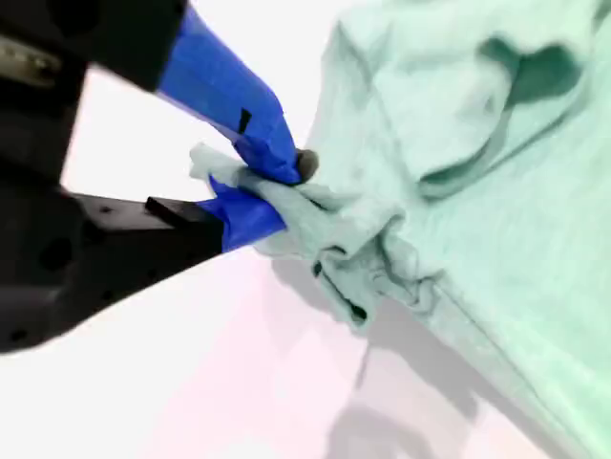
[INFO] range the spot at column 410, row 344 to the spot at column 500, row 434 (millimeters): 35
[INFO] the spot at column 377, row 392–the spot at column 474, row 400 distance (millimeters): 32
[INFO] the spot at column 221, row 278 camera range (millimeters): 207
